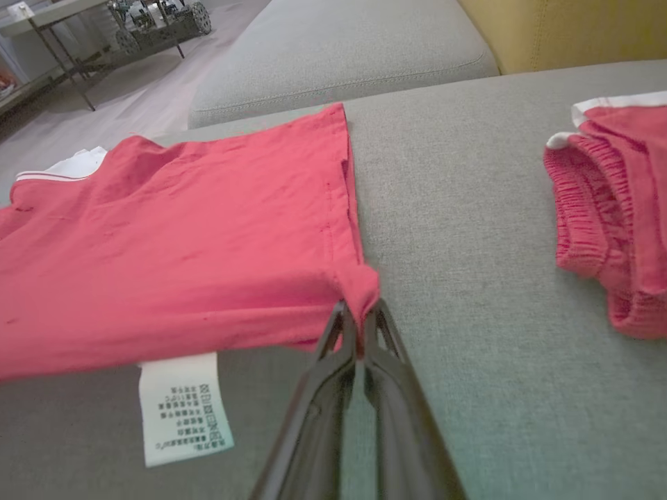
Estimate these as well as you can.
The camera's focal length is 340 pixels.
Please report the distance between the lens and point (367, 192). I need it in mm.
260 millimetres
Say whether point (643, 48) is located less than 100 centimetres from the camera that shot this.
yes
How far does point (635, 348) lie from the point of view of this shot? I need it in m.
0.149 metres
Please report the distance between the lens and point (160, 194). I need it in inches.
11.6 inches
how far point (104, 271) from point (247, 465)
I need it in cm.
15.0 centimetres
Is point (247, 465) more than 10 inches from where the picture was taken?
no
